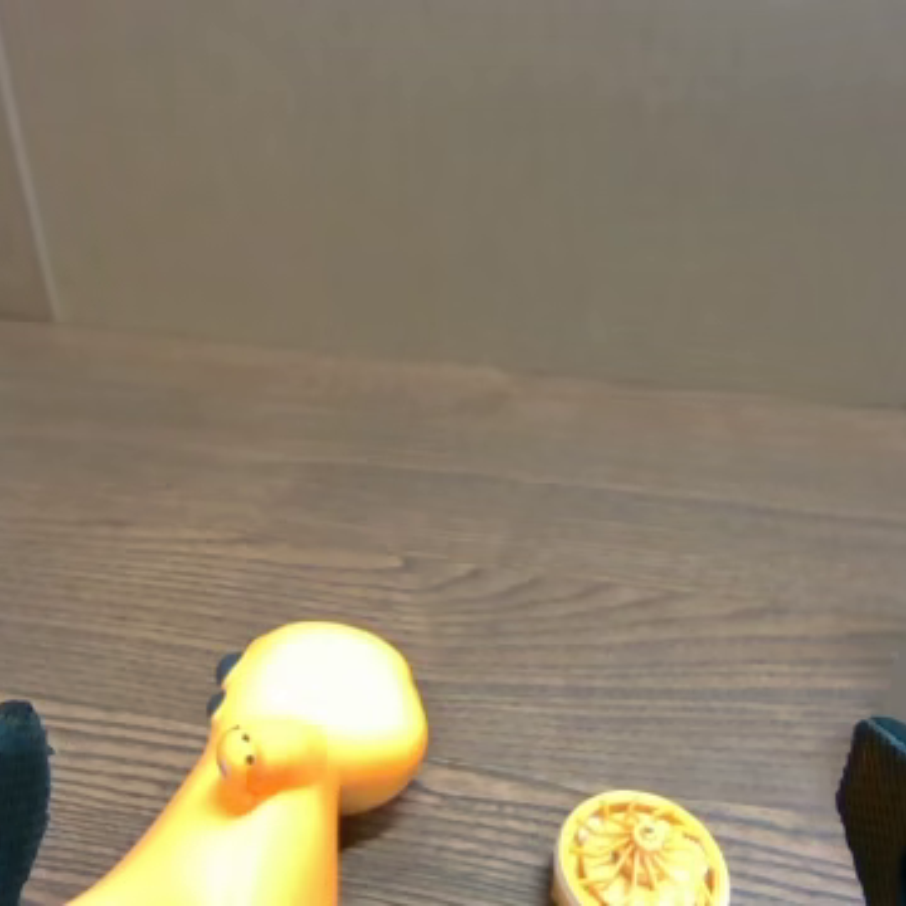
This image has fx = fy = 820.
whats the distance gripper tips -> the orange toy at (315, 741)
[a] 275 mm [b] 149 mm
[b] 149 mm
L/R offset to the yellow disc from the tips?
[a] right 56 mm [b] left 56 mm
[a] right 56 mm
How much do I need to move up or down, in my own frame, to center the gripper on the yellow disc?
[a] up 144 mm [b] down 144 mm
[b] down 144 mm
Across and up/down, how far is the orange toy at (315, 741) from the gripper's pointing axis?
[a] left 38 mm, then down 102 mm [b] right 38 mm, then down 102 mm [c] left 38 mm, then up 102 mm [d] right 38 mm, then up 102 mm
[a] left 38 mm, then down 102 mm
